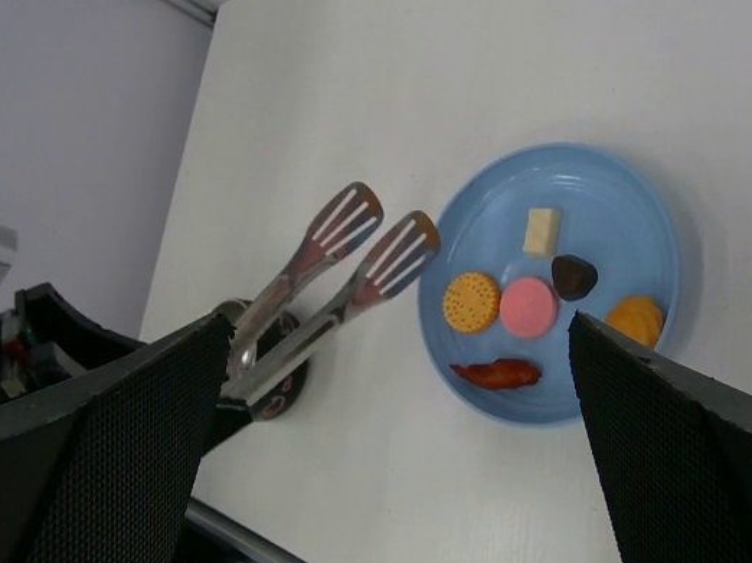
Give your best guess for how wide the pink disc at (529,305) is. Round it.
4 cm
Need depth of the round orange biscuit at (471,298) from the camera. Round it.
43 cm
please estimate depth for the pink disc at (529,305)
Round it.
40 cm
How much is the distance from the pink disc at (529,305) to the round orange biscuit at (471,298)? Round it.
5 cm
